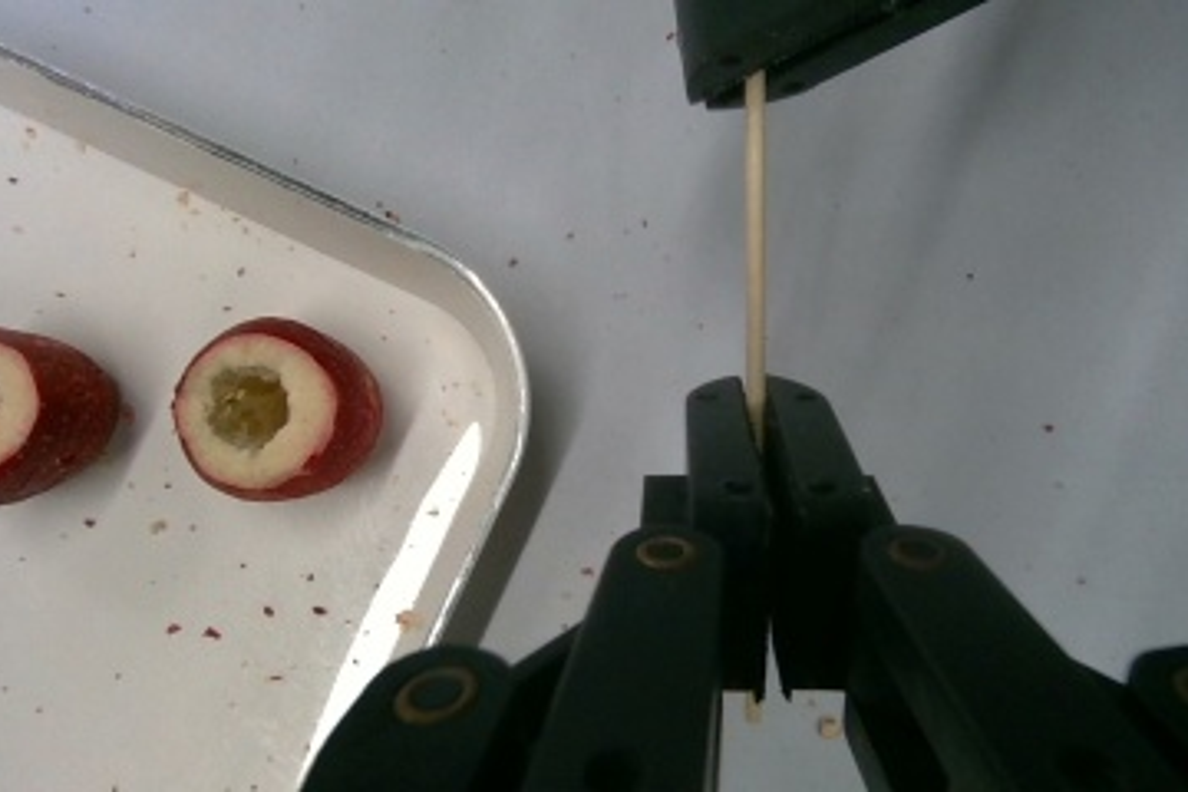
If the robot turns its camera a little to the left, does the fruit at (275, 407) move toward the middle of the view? Yes
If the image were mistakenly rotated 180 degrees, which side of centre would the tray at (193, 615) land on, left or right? Right
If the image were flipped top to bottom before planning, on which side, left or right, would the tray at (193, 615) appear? Left
